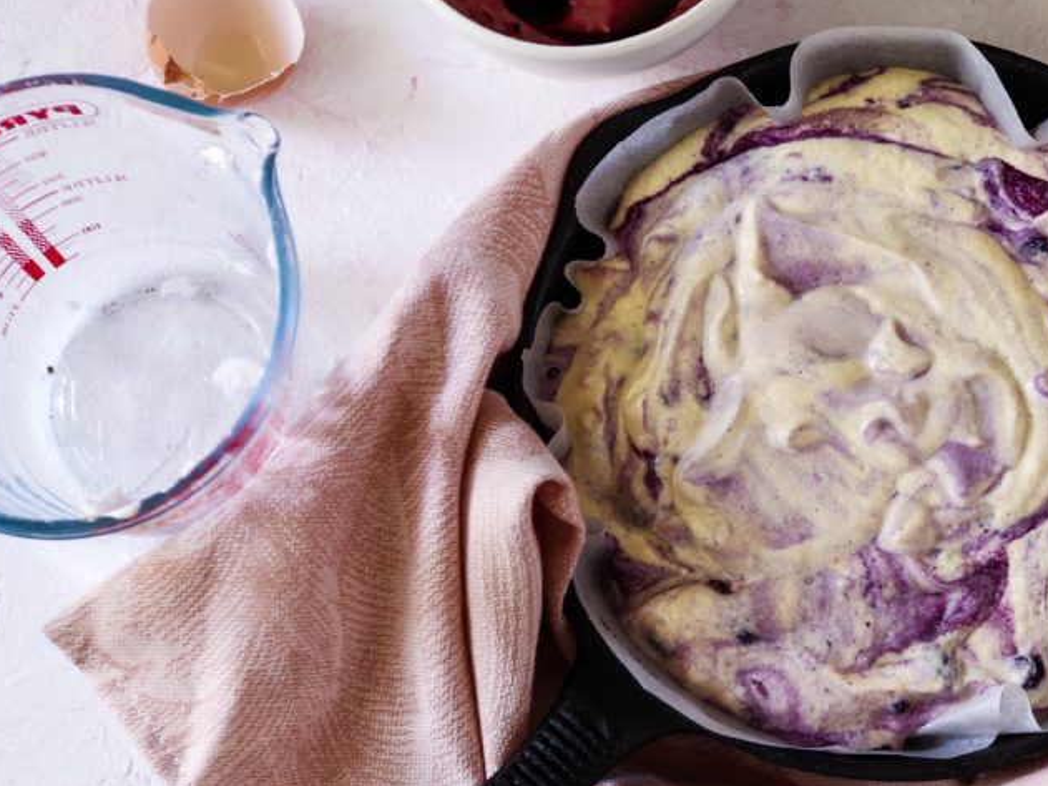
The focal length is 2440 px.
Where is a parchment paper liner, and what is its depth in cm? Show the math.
Location: (987, 85)
Edge pixels: (876, 30), (977, 750)
Size in pixels = √((977 − 876)² + (750 − 30)²) = 727 px
Physical size ≈ 20.2 cm
Distance = focal length × physical size / size in pixels = 2440 × 20.2 / 727 = 67.8 cm
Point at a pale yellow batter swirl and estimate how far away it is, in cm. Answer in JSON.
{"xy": [889, 412], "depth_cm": 66.8}
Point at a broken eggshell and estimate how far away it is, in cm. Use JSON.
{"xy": [223, 30], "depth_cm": 73.2}
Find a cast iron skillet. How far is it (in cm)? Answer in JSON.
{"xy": [640, 718], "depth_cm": 64.7}
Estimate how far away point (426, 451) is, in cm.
66.7
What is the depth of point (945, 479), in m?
0.669
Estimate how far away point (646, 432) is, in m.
0.673
